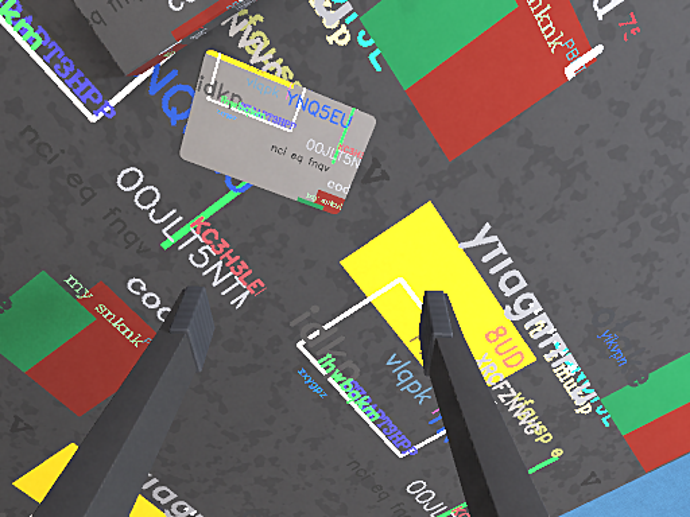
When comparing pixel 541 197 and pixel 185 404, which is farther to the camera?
pixel 185 404

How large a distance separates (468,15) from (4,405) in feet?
1.13

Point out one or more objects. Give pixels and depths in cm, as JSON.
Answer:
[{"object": "card", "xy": [274, 133], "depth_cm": 23.4}]

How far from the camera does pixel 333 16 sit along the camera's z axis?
0.705ft

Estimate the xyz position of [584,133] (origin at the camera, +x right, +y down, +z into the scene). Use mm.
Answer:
(121, -63, 240)

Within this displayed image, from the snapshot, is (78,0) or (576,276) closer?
(78,0)

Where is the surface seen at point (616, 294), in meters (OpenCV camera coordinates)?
(0.160, 0.021, 0.277)

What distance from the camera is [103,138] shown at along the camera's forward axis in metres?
0.23

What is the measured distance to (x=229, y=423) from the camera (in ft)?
1.00

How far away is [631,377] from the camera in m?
0.30

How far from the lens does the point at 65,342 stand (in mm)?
277

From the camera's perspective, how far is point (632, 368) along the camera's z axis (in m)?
0.30

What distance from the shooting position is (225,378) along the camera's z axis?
0.956 feet

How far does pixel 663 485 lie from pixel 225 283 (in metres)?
1.92

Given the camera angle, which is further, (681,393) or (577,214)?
(681,393)

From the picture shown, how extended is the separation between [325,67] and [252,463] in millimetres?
254

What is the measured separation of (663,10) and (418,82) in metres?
0.12

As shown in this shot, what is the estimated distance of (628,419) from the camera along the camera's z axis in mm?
316
